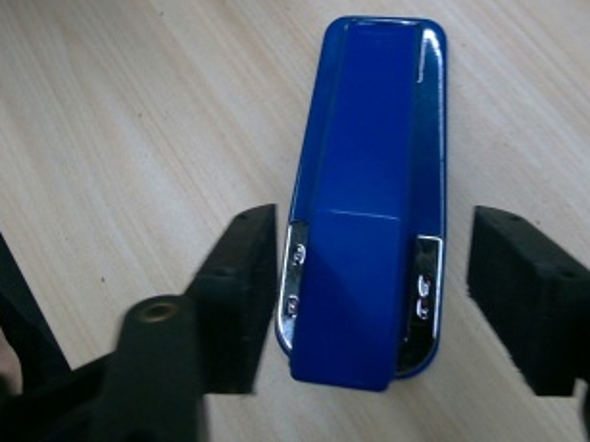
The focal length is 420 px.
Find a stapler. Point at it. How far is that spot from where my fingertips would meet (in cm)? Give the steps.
Where the fingertips would meet: pixel (370, 235), depth ≈ 11.2 cm
Stapler: pixel (368, 202), depth ≈ 10.4 cm
Forward = object depth - fingertip depth = 10.4 - 11.2 = -0.8 cm
Right of the fingertips ≈ -0.1 cm
Down from the fingertips ≈ -0.9 cm
Straight-line distance = √(forward² + right² + down²) = √((-0.8)² + (-0.1)² + (-0.9)²) = 1.2 cm
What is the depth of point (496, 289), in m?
0.09
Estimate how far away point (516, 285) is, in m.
0.08
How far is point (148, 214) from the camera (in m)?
0.17
